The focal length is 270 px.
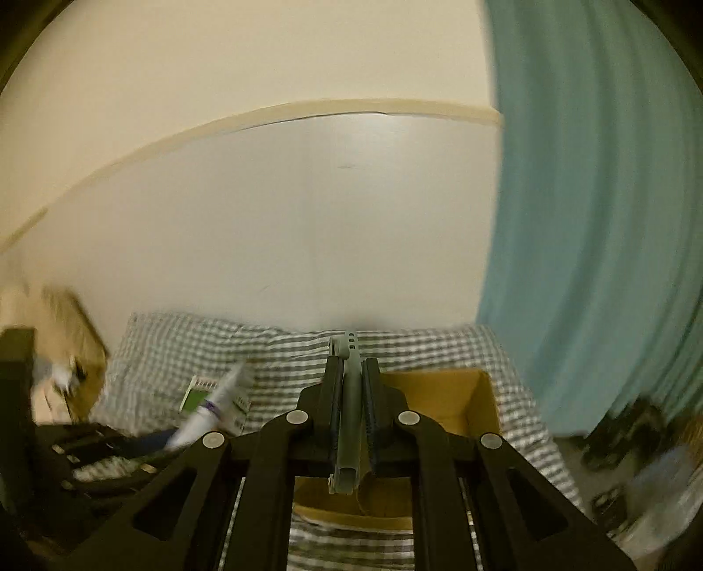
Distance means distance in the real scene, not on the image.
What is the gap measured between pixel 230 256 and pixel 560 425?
4.692 ft

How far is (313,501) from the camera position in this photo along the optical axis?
0.855 ft

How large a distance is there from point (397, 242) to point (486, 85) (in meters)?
0.33

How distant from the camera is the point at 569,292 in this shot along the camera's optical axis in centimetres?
55.0

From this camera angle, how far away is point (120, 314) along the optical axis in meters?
0.59

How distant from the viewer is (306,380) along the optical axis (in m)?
0.46

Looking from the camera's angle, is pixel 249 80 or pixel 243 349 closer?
pixel 249 80

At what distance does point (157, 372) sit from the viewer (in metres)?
0.45

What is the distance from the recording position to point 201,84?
31.7 cm

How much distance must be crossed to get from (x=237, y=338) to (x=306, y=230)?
26.9 centimetres

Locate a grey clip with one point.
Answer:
[349, 422]

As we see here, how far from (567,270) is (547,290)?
76 mm

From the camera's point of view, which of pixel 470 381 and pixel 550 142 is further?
pixel 550 142

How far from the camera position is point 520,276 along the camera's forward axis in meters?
0.51

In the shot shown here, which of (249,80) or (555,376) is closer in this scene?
(249,80)

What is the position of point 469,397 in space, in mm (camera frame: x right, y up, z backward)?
(167, -146, -338)

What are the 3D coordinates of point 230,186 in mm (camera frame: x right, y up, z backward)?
(-213, 189, -418)

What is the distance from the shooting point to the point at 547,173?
0.41 metres
